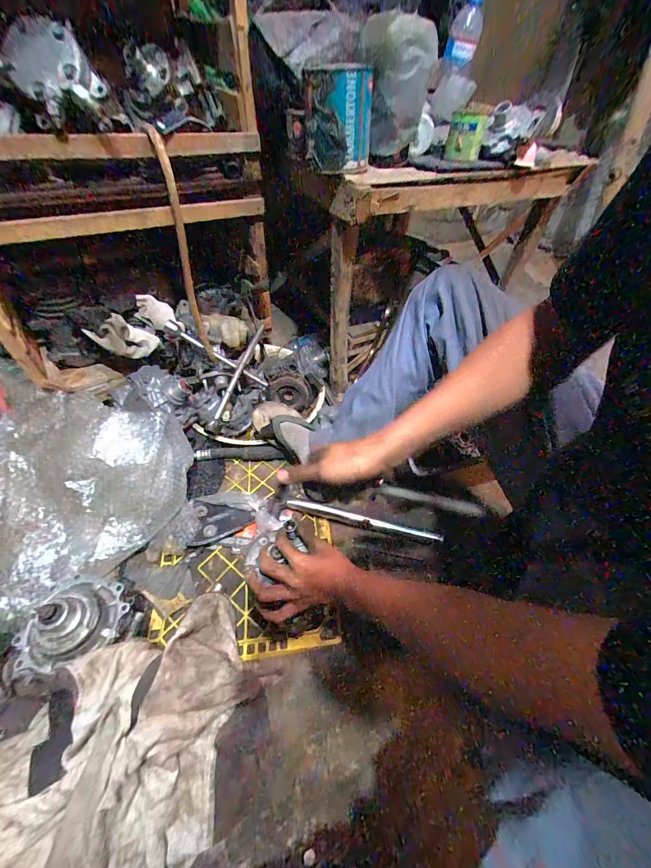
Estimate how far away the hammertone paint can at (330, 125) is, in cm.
55.7
